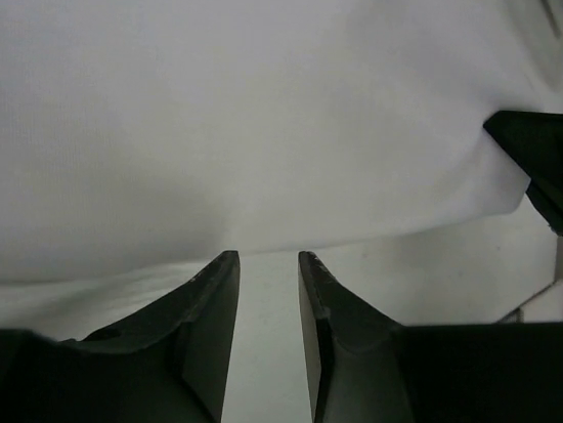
- nearer item, pixel column 315, row 308 vs pixel column 1, row 289: pixel column 315, row 308
- camera-to-pixel column 87, row 282 distance (inches): 5.7
- depth at pixel column 277, row 347 (inches): 8.4
- more distant: pixel column 42, row 103 or pixel column 535, row 56: pixel column 535, row 56
- pixel column 556, row 30 camera distance (inches): 18.6
